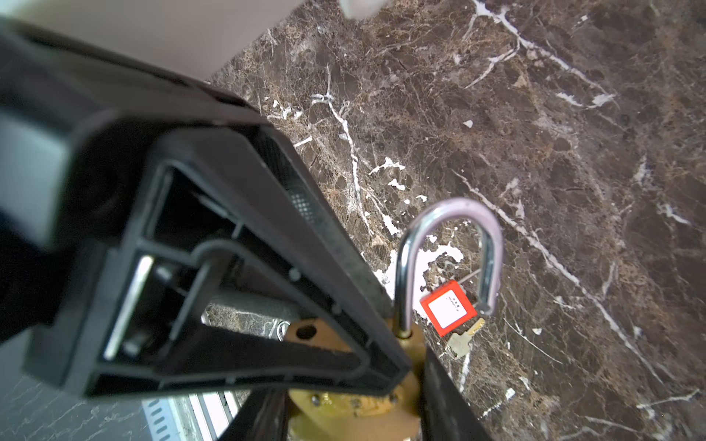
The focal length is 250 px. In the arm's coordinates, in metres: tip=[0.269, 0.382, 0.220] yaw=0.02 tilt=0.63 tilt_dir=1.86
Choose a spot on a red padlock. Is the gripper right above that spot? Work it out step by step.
Red padlock: at (447, 307)
Going straight down, the gripper lands at: (348, 362)
Error right in the image: about 0.071 m
Error up in the image: about -0.011 m, after correcting for the viewing angle (in raw pixels, the point is above the landing spot)
Image right, in the arm's axes = (cos(yaw), sin(yaw)) = (cos(0.02), sin(0.02)) = (1.000, 0.020)
Image up, in the arm's axes = (-sin(yaw), cos(yaw)) = (-0.020, 1.000)
Move = error right * image right + error up * image up = 0.071 * (1.000, 0.020) + (-0.011) * (-0.020, 1.000) = (0.071, -0.010) m
Goal = tip + move = (0.269, 0.382) + (0.071, -0.010) = (0.340, 0.372) m
Distance to move = sqrt(0.071^2 + (-0.010)^2) = 0.072 m
Lined up (within 0.02 m)? 0.072 >= 0.02, so no
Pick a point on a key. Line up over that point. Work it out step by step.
Key: at (464, 339)
Going straight down, the gripper lands at: (348, 362)
Error right in the image: about 0.091 m
Error up in the image: about -0.046 m, after correcting for the viewing angle (in raw pixels, the point is above the landing spot)
Image right, in the arm's axes = (cos(yaw), sin(yaw)) = (cos(0.02), sin(0.02)) = (1.000, 0.020)
Image up, in the arm's axes = (-sin(yaw), cos(yaw)) = (-0.020, 1.000)
Move = error right * image right + error up * image up = 0.091 * (1.000, 0.020) + (-0.046) * (-0.020, 1.000) = (0.092, -0.044) m
Goal = tip + move = (0.269, 0.382) + (0.092, -0.044) = (0.361, 0.338) m
Distance to move = sqrt(0.092^2 + (-0.044)^2) = 0.102 m
Lined up already (within 0.02 m)? 0.102 >= 0.02, so no
